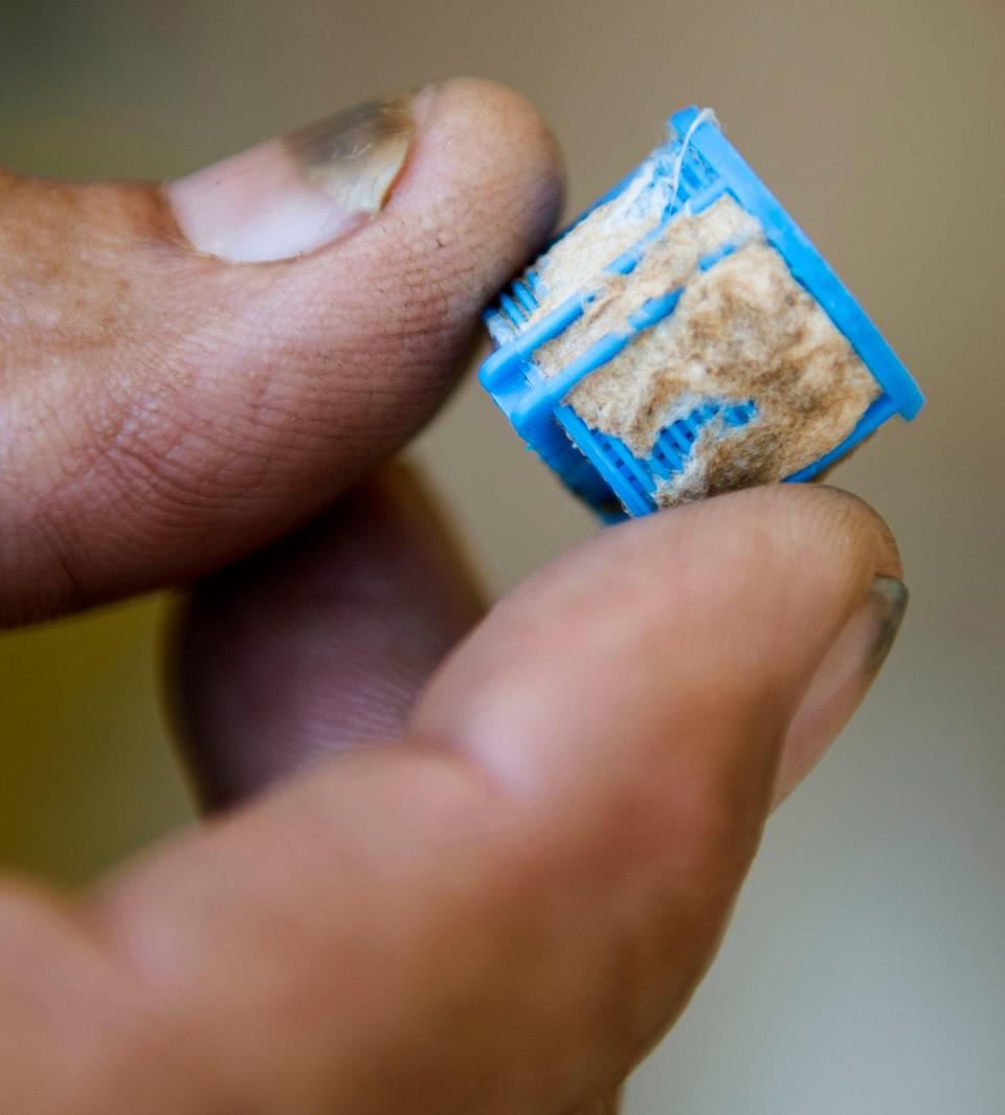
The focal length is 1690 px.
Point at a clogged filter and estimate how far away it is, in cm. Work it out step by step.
Location: (688, 339)
Endpoints: (488, 326), (896, 356)
Span in pixels = √((896 - 488)² + (356 - 326)²) = 409 px
True span ≈ 2.5 cm
Depth = focal length · true span / span in pixels = 1690 · 2.5 / 409 = 10.3 cm
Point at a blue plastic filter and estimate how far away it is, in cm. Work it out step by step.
Location: (670, 451)
Endpoints: (520, 435), (807, 241)
Span in pixels = √((807 - 520)² + (435 - 241)²) = 346 px
True span ≈ 2.1 cm
Depth = focal length · true span / span in pixels = 1690 · 2.1 / 346 = 10.3 cm
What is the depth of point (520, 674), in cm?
9.5
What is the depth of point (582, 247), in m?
0.11
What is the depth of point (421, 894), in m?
0.09
